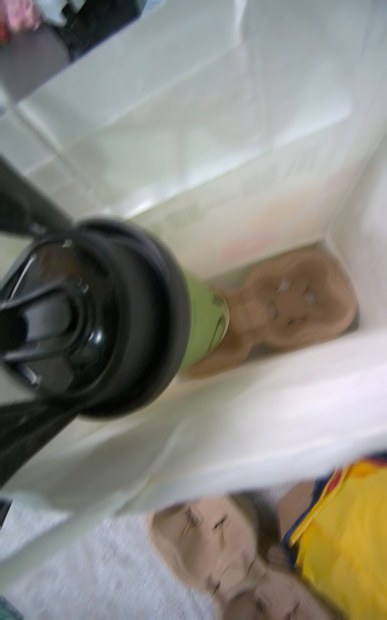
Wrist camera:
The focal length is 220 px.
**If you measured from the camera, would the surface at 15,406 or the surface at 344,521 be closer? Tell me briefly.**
Going with the surface at 15,406.

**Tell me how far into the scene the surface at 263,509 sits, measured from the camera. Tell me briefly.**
Approximately 288 millimetres.

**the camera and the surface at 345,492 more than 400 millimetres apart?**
no

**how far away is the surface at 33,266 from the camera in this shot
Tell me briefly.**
84 millimetres, roughly.

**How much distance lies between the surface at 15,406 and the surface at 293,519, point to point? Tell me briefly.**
They're about 298 millimetres apart.

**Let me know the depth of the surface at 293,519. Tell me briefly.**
I'd say 239 millimetres.

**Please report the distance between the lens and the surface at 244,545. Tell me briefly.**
Approximately 237 millimetres.

